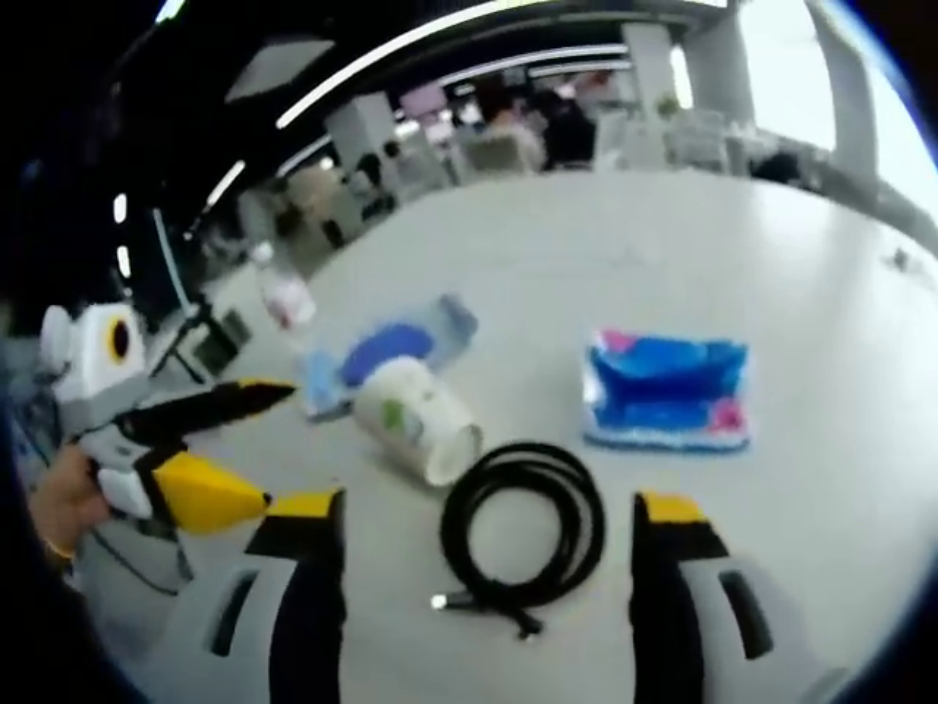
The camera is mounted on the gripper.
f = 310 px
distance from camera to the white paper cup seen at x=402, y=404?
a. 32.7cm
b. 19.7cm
b
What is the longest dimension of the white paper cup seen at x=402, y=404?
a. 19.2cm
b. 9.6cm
b
